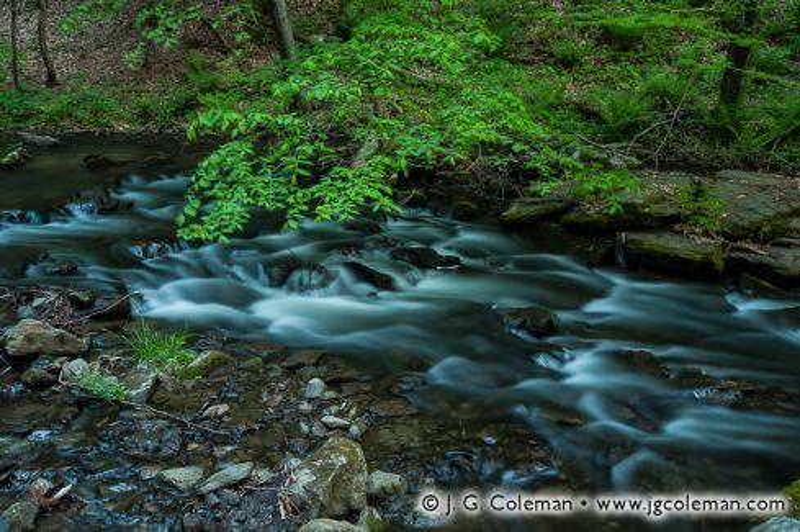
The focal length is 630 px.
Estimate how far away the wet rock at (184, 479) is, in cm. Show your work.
Edge pixels: (159, 476), (204, 472)
Actual size ≈ 25.5 cm
Size in pixels = √((204 − 159)² + (476 − 472)²) = 45 px
Depth = focal length × actual size / size in pixels = 630 × 25.5 / 45 = 357.0 cm
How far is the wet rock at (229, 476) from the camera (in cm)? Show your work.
Edge pixels: (198, 486), (253, 469)
Actual size ≈ 31.6 cm
Size in pixels = √((253 − 198)² + (486 − 469)²) = 58 px
Depth = focal length × actual size / size in pixels = 630 × 31.6 / 58 = 343.2 cm
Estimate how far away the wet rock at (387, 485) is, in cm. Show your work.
Edge pixels: (366, 484), (407, 484)
Actual size ≈ 23.0 cm
Size in pixels = 407 − 366 = 41 px
Depth = focal length × actual size / size in pixels = 630 × 23.0 / 41 = 353.4 cm
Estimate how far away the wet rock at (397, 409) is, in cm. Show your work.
Edge pixels: (370, 409), (415, 407)
Actual size ≈ 32.3 cm
Size in pixels = √((415 − 370)² + (409 − 407)²) = 45 px
Depth = focal length × actual size / size in pixels = 630 × 32.3 / 45 = 452.2 cm
